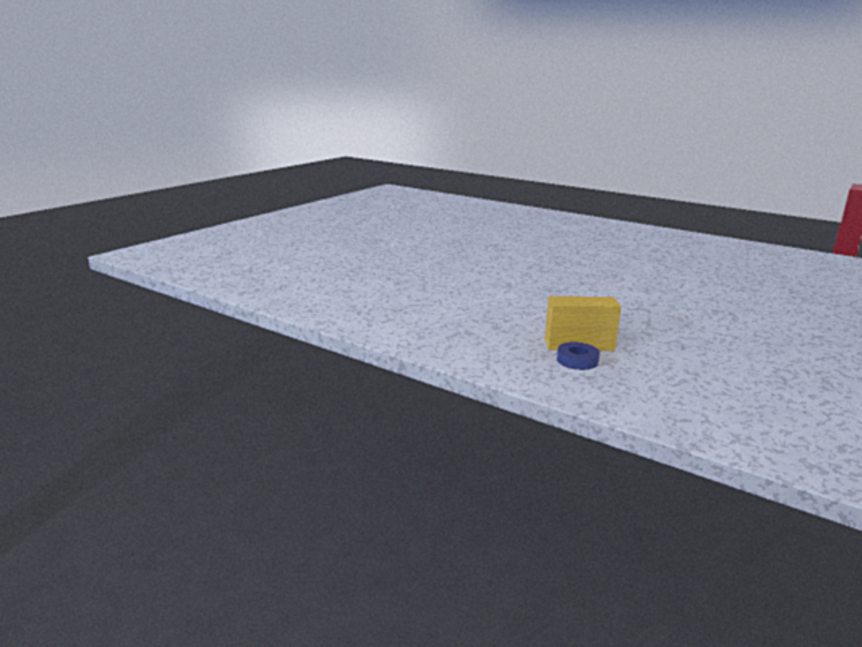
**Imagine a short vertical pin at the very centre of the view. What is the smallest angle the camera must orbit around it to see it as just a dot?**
67 deg

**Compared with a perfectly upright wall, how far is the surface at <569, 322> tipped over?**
0 deg

